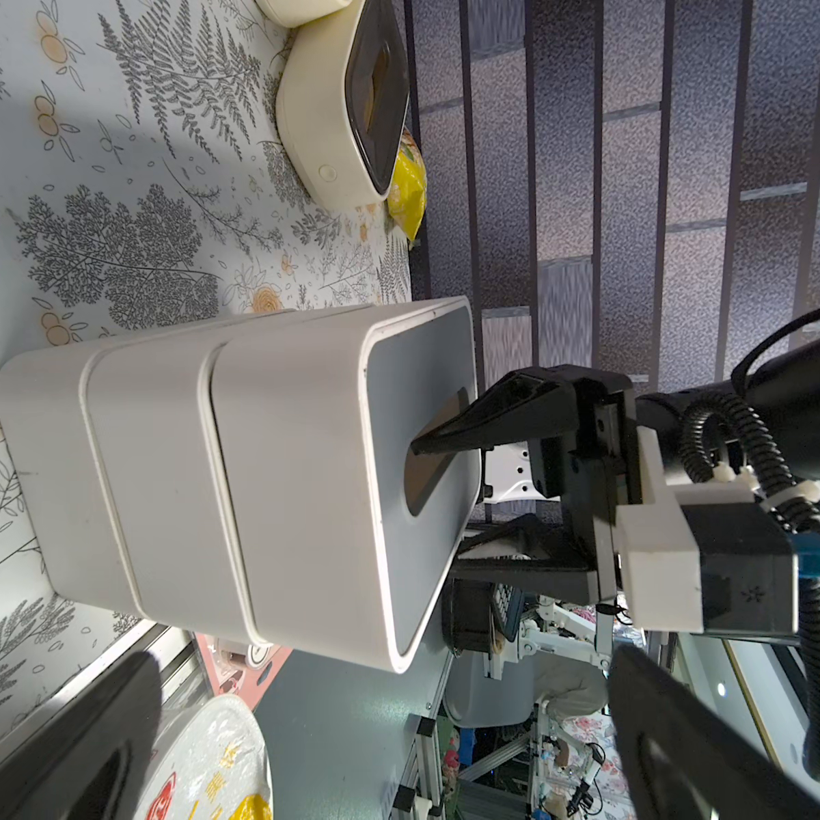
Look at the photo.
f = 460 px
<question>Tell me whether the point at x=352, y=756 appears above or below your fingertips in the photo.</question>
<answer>below</answer>
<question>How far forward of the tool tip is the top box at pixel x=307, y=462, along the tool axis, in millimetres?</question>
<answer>64 millimetres</answer>
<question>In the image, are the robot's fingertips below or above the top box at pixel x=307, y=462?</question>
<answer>below</answer>
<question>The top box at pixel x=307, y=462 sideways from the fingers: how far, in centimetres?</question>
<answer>left by 2.3 centimetres</answer>
